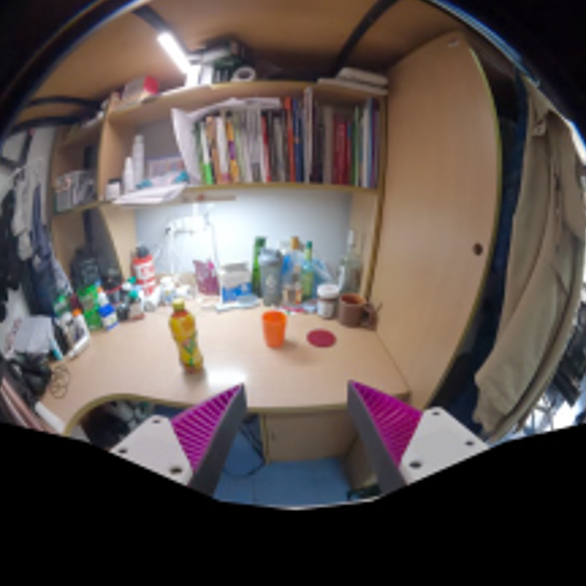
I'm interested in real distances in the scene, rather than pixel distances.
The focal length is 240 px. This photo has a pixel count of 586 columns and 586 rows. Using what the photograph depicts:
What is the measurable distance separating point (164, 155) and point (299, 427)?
52.02 inches

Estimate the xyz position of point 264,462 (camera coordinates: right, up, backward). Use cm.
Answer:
(-15.7, -90.4, -101.8)

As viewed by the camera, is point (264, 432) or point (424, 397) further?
point (264, 432)

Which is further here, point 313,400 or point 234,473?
point 234,473

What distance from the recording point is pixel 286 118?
606 mm

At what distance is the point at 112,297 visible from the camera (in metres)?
0.774

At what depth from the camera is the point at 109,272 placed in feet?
2.803

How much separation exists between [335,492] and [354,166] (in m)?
1.460

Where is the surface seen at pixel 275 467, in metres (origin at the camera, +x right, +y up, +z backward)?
(-0.100, -0.946, -1.019)

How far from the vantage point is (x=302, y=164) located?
26.28 inches

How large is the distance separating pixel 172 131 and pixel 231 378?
1046 millimetres

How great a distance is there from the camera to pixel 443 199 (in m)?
0.422

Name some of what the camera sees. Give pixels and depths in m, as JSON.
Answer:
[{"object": "book spines", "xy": [264, 142], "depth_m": 0.638}]

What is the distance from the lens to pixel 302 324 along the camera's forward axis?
843 millimetres

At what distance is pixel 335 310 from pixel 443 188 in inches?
22.73

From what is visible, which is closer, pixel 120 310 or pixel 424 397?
pixel 424 397

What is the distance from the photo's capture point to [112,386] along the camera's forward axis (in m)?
0.472

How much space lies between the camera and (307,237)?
1136 millimetres
